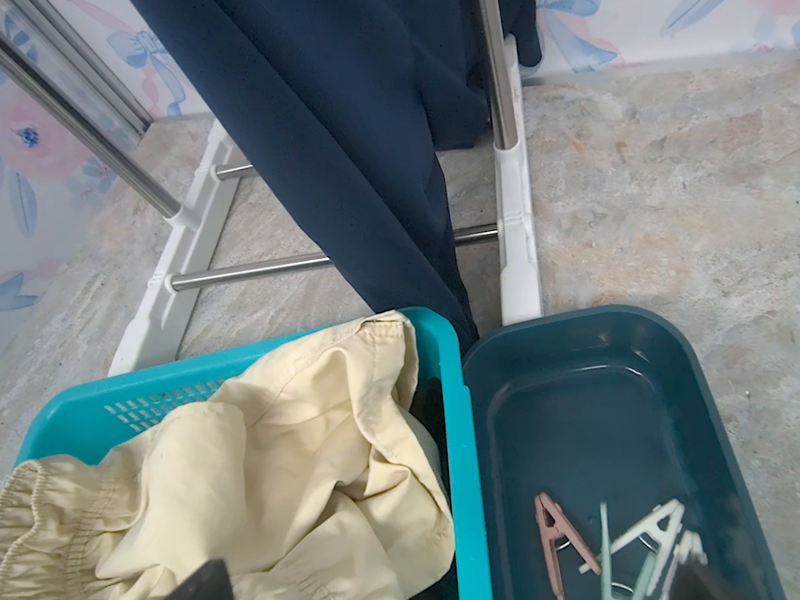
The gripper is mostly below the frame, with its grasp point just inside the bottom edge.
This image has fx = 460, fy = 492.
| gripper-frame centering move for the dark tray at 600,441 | right 4.1 inches, then down 5.6 inches |
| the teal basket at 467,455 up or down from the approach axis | down |
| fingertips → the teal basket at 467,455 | 6.8 inches |
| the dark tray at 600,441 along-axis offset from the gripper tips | 8.4 inches |
